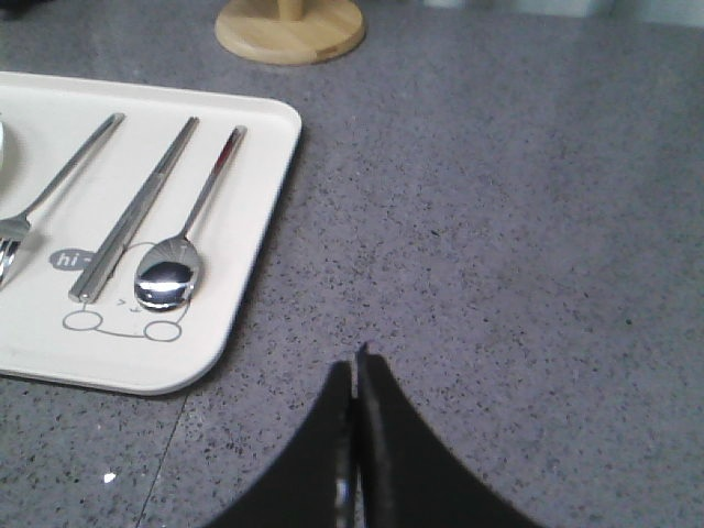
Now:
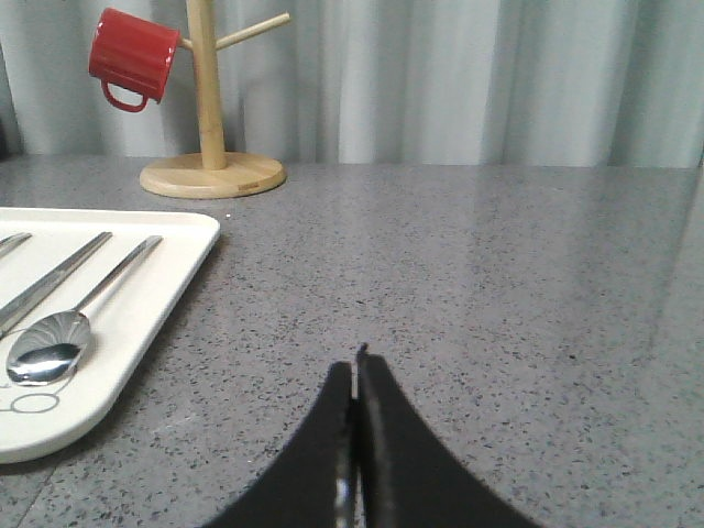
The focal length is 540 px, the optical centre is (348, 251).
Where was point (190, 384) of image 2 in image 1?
[285, 320]
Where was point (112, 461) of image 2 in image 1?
[229, 395]
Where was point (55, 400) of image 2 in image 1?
[178, 330]
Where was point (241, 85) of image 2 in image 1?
out of view
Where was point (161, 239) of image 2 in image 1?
[245, 131]
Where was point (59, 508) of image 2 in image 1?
[195, 435]
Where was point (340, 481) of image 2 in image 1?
on the gripper
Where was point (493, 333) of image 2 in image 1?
[558, 285]
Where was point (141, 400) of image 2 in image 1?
[246, 334]
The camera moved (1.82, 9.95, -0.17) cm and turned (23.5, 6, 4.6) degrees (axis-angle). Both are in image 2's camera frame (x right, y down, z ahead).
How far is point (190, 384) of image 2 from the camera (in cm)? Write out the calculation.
In image 1: (285, 320)
Lens distortion: small
Corrected for the turn = (285, 320) rotated by (-23.5, -6, -4.6) degrees = (228, 585)
Disparity in y = 585 - 384 = 201 px
Pixels from centre = 585 - 251 = 334 px
Depth = (focal length * move down - pixels from centre * move ahead) / disparity = (540 * 9.95 - 334 * (-0.17)) / 201 = (5373 - (-56.78)) / 201 = 5429.78 / 201 = 27.0 cm
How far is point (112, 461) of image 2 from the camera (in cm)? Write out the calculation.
In image 1: (229, 395)
Lens distortion: small
Corrected for the turn = (229, 395) rotated by (-23.5, -6, -4.6) degrees = (156, 706)
Disparity in y = 706 - 461 = 245 px
Pixels from centre = 706 - 251 = 455 px
Depth = (focal length * move down - pixels from centre * move ahead) / disparity = (540 * 9.95 - 455 * (-0.17)) / 245 = (5373 - (-77.35)) / 245 = 5450.35 / 245 = 22.2 cm
